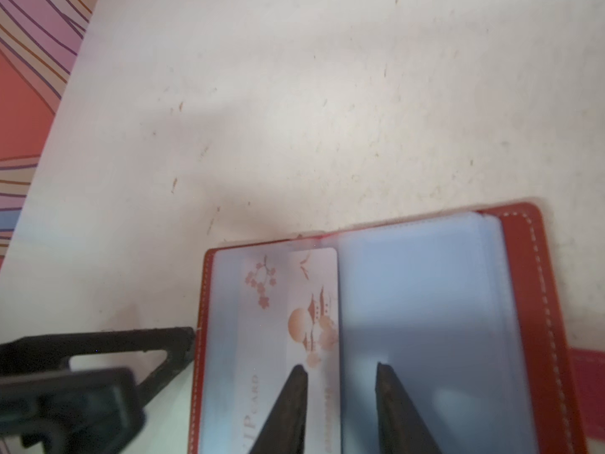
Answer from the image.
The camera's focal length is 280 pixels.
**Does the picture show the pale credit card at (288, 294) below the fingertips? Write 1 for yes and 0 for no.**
0

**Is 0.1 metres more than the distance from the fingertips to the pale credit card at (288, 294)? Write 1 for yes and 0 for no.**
1

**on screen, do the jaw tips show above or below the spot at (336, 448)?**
above

